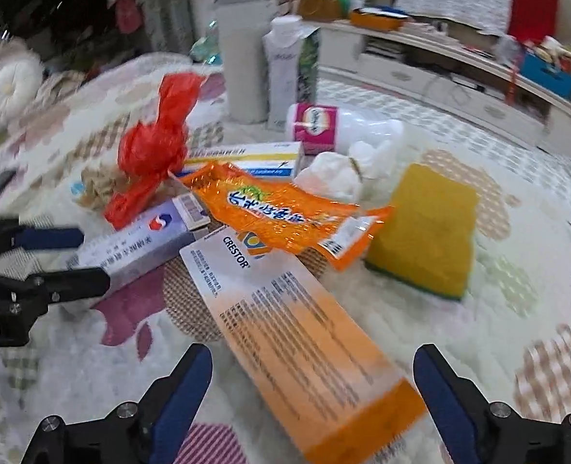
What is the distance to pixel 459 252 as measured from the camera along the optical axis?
6.16 inches

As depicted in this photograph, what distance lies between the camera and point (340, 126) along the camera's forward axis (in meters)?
0.253

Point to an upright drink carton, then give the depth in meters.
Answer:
(284, 71), 0.270 meters

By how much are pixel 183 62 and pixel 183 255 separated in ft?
2.350

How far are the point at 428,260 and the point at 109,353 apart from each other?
0.201 metres

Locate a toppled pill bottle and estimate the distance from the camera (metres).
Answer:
(330,127), 0.254 metres

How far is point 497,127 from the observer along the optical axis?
1196mm

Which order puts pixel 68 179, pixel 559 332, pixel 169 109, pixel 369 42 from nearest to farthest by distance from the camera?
pixel 559 332, pixel 169 109, pixel 68 179, pixel 369 42

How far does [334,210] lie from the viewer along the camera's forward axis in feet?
0.569

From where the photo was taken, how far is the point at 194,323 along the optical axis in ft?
0.545

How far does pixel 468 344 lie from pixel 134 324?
20.7 cm

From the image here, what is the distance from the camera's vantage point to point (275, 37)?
24.7 cm

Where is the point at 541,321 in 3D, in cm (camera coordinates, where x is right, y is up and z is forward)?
(18.2, -5.8, 14.7)

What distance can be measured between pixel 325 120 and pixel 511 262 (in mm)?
199

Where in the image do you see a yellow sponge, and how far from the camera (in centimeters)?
[427, 231], 16.5 centimeters

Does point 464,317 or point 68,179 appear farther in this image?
point 68,179

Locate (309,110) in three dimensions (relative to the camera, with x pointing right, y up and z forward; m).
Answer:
(0.020, 0.112, 0.258)

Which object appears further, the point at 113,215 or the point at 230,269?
the point at 113,215

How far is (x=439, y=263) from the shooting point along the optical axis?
0.505ft

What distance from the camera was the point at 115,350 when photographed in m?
0.154

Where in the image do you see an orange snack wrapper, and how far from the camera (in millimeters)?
(277, 212), 174 millimeters

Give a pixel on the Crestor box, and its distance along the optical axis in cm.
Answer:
(306, 343), 12.8 cm
